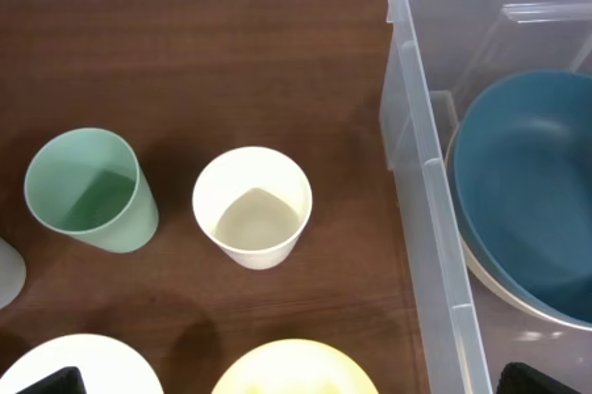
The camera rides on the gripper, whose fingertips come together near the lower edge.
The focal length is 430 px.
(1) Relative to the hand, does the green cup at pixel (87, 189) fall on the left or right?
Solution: left
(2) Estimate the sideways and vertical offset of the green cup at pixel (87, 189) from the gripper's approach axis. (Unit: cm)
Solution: left by 16.8 centimetres and down by 4.3 centimetres
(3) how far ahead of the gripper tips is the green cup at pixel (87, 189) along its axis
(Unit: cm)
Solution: about 25.1 centimetres
